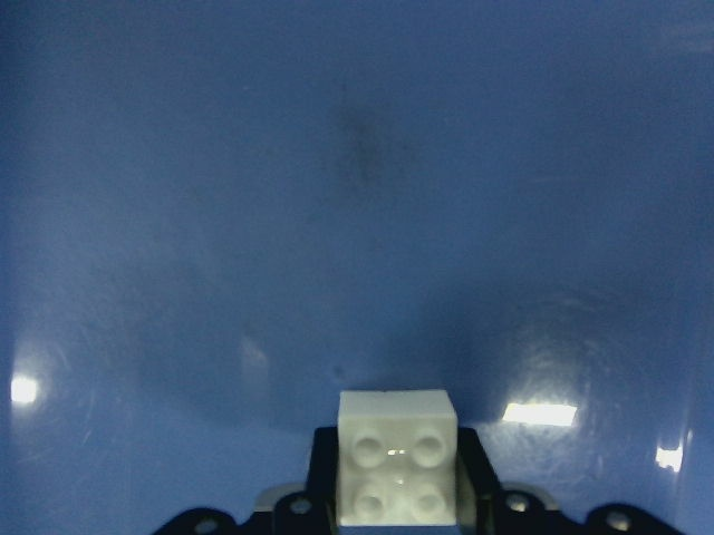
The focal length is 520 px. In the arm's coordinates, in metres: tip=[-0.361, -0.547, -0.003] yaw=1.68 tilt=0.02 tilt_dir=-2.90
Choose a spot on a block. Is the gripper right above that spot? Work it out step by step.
Block: pixel (397, 435)
Spot straight below the gripper: (400, 454)
Error right in the image ≈ -0.001 m
Error up in the image ≈ 0.014 m
Image right, in the arm's axes = (cos(yaw), sin(yaw)) = (cos(1.68), sin(1.68)) = (-0.109, 0.994)
Image up, in the arm's axes = (-sin(yaw), cos(yaw)) = (-0.994, -0.109)
Move = error right · image right + error up · image up = -0.001 · (-0.109, 0.994) + 0.014 · (-0.994, -0.109) = (-0.014, -0.003) m
Goal = tip + move = (-0.361, -0.547) + (-0.014, -0.003) = (-0.375, -0.550) m
Length of the move = √((-0.014)² + (-0.003)²) = 0.014 m
Lined up (within 0.02 m)? 0.014 < 0.02, so yes
